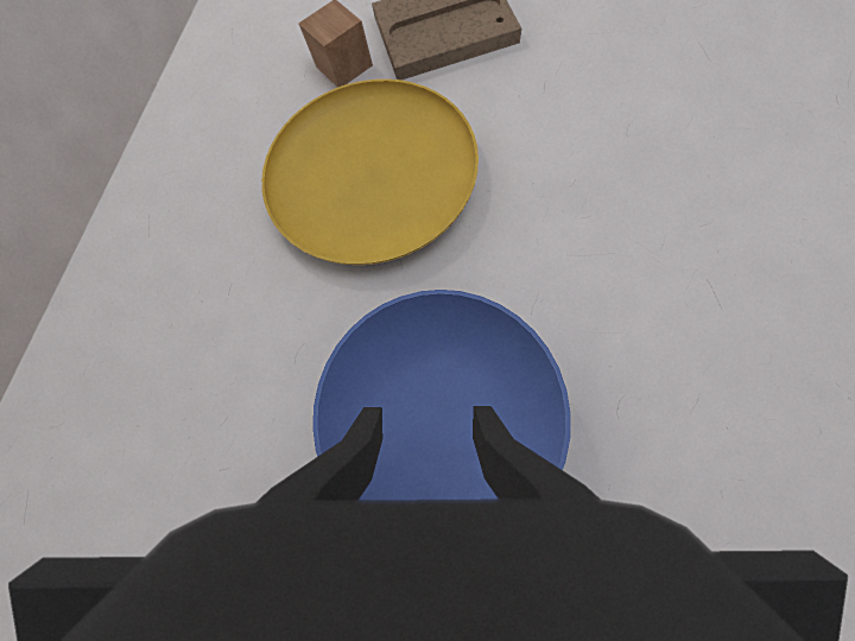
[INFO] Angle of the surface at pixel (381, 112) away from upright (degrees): 76°
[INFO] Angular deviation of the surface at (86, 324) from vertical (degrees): 90°
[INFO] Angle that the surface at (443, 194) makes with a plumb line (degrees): 78°
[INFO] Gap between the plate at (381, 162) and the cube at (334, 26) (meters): 0.02 m
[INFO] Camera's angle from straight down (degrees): 18°
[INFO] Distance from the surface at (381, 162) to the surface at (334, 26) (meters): 0.12 m
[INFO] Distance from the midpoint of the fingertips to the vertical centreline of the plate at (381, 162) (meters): 0.21 m
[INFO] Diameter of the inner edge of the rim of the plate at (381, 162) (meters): 0.17 m
